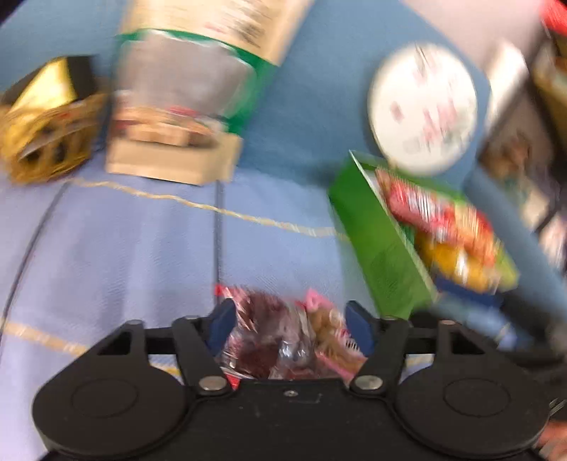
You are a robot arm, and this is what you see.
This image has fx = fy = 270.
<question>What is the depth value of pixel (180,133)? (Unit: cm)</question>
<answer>about 22.2 cm</answer>
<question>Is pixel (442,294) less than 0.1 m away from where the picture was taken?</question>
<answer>no</answer>
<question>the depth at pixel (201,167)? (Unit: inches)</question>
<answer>about 10.0 in</answer>
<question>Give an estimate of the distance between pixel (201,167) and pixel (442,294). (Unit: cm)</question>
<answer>about 26.3 cm</answer>
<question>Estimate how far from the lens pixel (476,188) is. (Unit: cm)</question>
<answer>about 42.7 cm</answer>
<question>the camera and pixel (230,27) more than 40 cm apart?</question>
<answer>no</answer>
